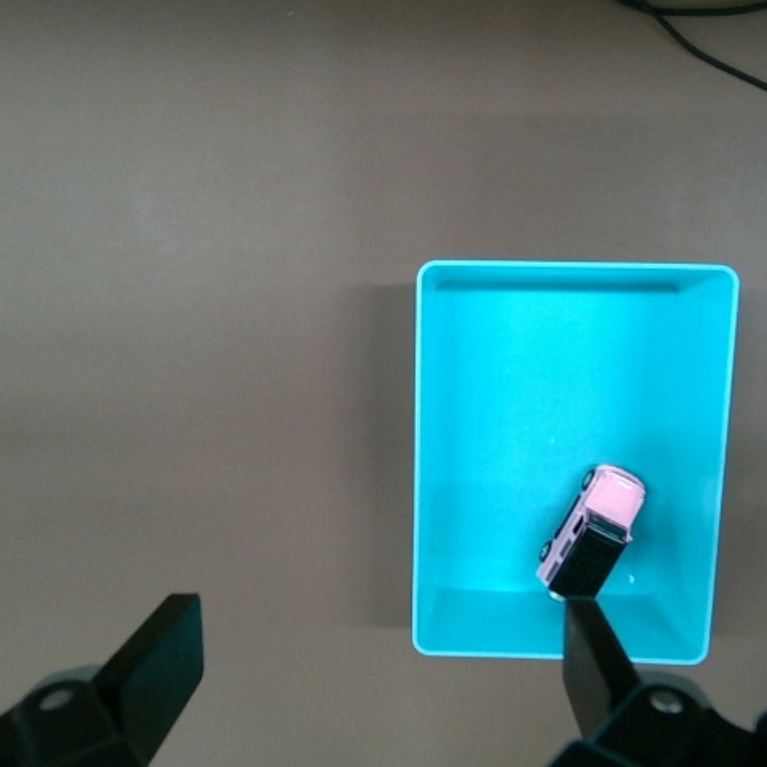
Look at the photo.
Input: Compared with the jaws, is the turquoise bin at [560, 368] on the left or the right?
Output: right
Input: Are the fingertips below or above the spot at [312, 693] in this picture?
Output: above
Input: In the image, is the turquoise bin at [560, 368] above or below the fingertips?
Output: above
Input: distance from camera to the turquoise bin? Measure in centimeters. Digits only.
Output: 57.1
